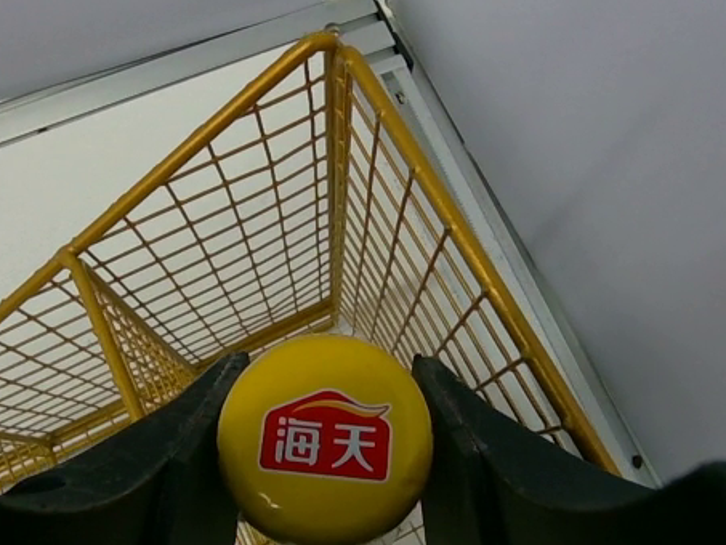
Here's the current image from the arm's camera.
Seen from the camera, of pixel (x=109, y=470) and pixel (x=266, y=462) the further one is pixel (x=266, y=462).
From the viewpoint of this photo, pixel (x=492, y=15) is 0.349 m away.
From the camera, pixel (x=584, y=332) is more distant than pixel (x=430, y=417) by 0.275 m.
Seen from the camera, pixel (x=510, y=127) lies at a depth of 0.372 m.
The camera's distance to pixel (x=577, y=303) comes out to 0.379 m.
